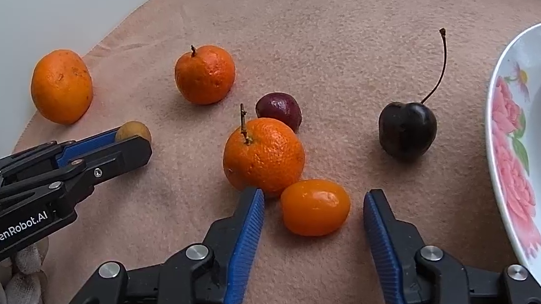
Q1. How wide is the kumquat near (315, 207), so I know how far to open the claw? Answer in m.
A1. 0.028

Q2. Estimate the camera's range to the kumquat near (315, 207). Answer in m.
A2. 0.113

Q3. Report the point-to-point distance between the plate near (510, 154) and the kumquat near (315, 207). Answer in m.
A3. 0.079

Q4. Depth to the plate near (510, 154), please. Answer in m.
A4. 0.095

